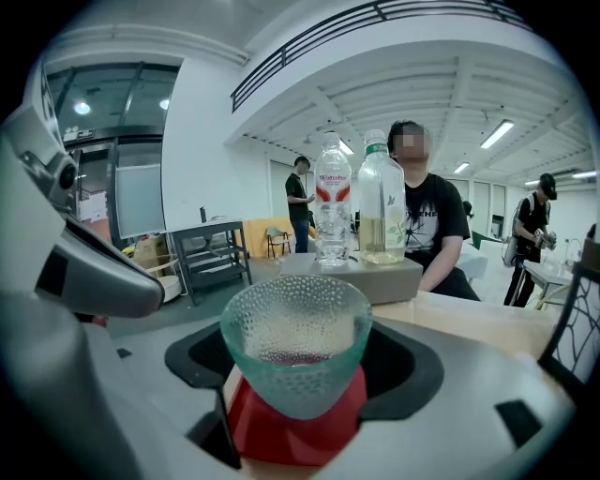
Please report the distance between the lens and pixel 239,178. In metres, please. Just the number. 2.67
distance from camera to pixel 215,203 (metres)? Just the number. 2.41
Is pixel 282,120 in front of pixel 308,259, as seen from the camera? Nope
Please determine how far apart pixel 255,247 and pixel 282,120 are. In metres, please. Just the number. 2.63
